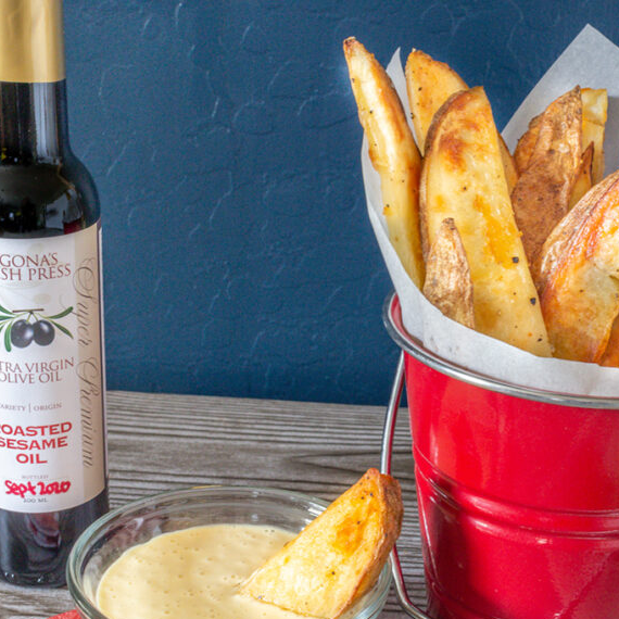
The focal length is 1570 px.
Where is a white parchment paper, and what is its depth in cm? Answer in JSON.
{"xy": [489, 350], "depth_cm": 49.3}
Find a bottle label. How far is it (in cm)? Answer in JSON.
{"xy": [34, 368], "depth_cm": 54.1}
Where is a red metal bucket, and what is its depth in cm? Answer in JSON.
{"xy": [555, 518], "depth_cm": 51.8}
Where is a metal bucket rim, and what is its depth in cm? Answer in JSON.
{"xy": [566, 399], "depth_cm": 48.4}
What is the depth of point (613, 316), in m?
0.51
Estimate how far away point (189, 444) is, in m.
0.70
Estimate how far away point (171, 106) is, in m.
0.70
